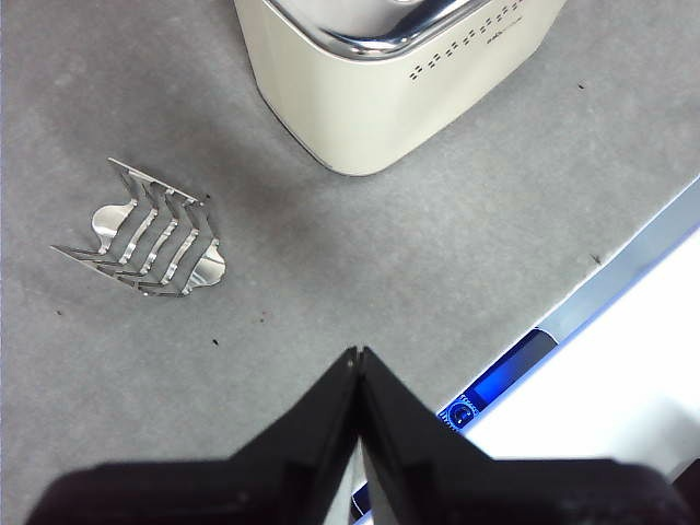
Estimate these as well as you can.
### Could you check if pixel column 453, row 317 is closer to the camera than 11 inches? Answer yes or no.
no

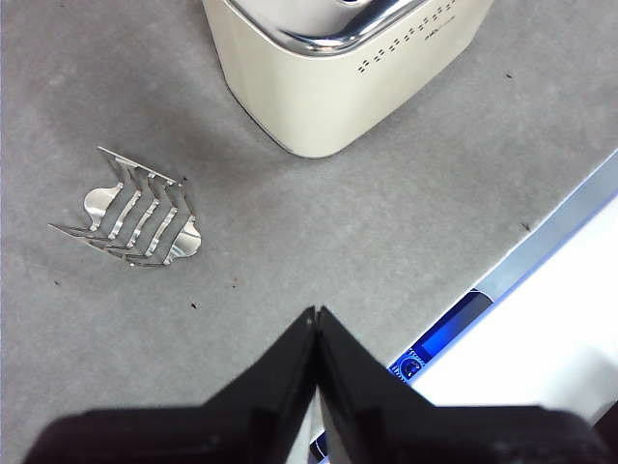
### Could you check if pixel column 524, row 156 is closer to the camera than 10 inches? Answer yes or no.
no

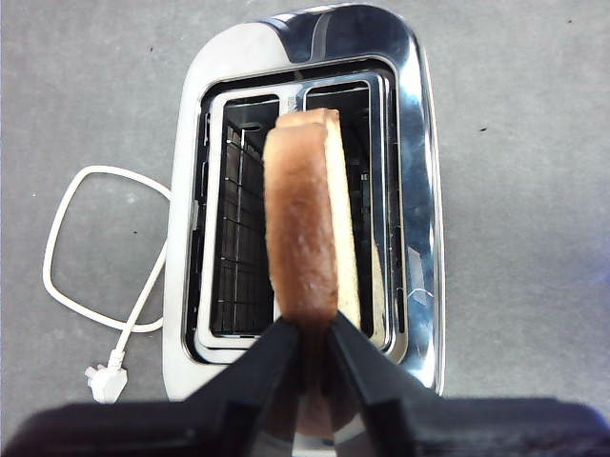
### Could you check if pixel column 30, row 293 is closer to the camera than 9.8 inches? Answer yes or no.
no

